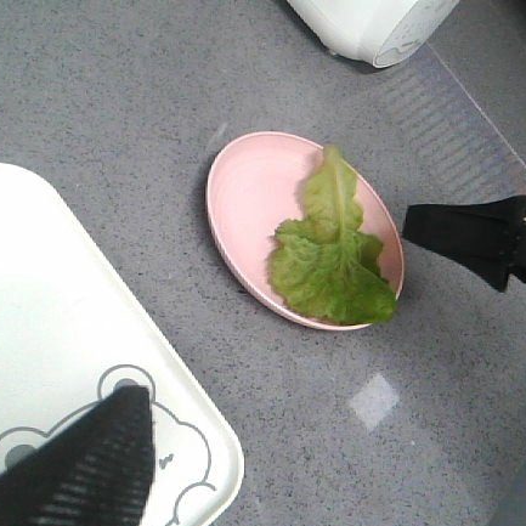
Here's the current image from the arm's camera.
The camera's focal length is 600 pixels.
What is the current distance between the fingertips and the pink plate, in centimetres?
Answer: 43.6
